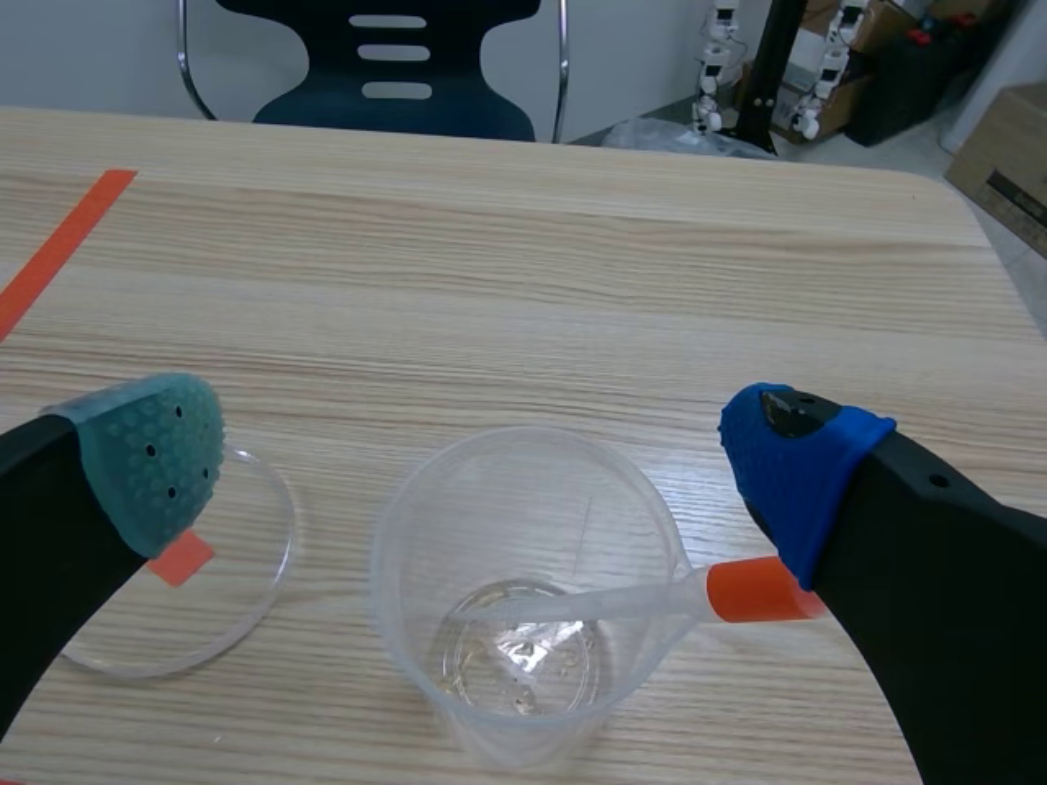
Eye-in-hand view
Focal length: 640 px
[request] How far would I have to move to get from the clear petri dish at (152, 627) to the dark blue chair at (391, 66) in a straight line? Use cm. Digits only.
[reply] 93.8
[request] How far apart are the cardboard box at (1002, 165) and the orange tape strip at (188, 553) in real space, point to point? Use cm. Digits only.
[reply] 184.6
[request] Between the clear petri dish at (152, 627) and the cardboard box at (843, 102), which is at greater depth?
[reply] cardboard box
